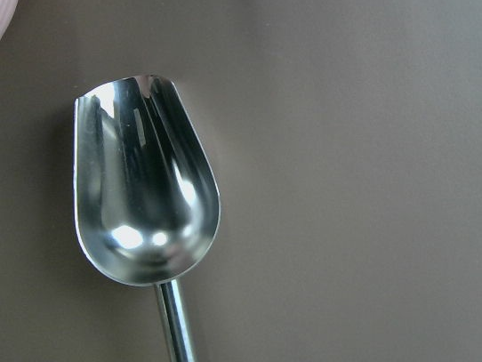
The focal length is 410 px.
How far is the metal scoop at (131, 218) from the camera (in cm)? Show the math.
Actual size ~ 9.6 cm
Edges: (75, 218), (218, 218)
Apparent size = 218 - 75 = 143 px
Distance = focal length * actual size / apparent size = 410 * 9.6 / 143 = 27.5 cm
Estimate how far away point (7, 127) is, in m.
0.302
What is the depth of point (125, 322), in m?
0.320
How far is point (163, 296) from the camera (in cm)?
28.5
